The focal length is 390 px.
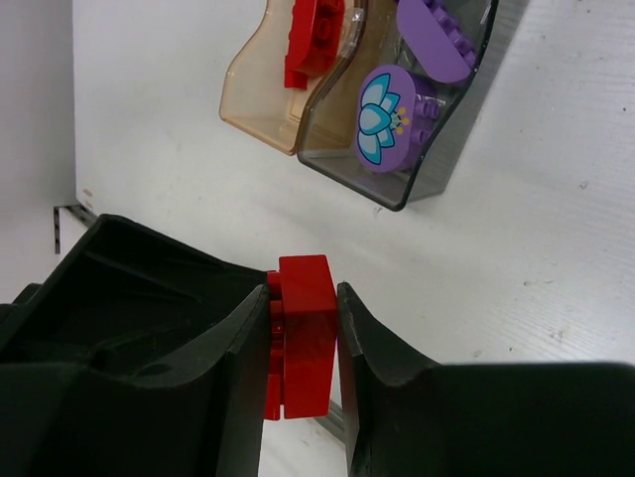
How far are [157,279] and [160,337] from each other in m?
0.02

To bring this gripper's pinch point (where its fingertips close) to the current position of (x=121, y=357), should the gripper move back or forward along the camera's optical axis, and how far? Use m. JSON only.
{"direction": "back", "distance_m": 0.023}

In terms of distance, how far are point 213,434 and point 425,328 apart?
241 mm

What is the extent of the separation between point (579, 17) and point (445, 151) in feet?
0.30

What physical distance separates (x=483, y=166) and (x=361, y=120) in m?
0.08

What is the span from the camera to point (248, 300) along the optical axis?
0.12 m

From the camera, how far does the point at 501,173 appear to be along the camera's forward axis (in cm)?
23.3

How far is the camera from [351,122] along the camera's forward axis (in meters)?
0.28

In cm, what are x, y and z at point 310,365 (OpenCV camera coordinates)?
(-0.4, 4.7, 15.0)

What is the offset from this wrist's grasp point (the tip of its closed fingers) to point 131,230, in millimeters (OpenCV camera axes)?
(-71, -24, 10)

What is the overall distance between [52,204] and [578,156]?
30.98 inches

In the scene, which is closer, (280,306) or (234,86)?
(280,306)

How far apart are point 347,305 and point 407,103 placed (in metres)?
0.15

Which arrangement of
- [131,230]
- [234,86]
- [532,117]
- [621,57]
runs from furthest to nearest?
[234,86] → [532,117] → [621,57] → [131,230]

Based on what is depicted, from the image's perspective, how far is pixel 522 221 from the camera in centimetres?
23.0

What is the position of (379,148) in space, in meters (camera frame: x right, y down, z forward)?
(0.037, -0.057, 0.243)

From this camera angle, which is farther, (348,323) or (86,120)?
(86,120)

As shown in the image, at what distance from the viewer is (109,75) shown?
1.654ft

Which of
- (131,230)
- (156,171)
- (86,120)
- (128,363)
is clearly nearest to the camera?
(128,363)

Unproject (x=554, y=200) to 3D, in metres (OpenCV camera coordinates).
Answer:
(0.132, -0.023, 0.218)

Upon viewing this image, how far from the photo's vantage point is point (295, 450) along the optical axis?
15.61 inches

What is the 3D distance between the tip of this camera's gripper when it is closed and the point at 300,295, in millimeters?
11

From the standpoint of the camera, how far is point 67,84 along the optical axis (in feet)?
2.11

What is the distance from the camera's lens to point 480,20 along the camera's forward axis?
0.23 meters

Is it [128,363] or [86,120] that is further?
[86,120]

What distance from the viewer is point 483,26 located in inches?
8.82

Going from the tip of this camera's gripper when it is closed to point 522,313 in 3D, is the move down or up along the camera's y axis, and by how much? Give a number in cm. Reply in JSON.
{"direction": "down", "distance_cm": 2.5}
